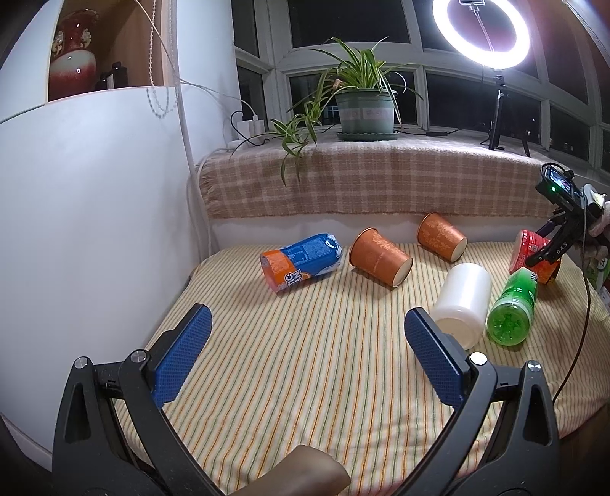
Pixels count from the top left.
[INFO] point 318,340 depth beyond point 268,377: 4.0 cm
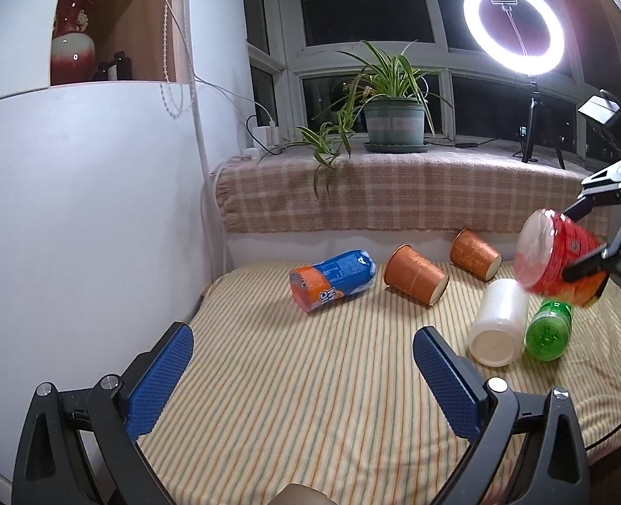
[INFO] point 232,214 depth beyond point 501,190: 12.8 cm
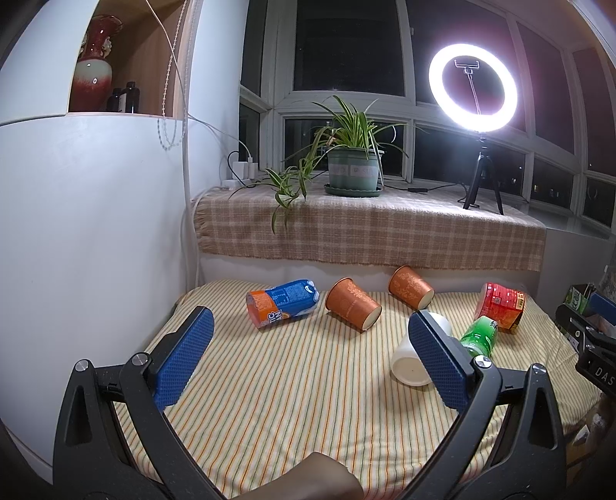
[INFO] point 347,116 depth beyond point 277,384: 22.6 cm
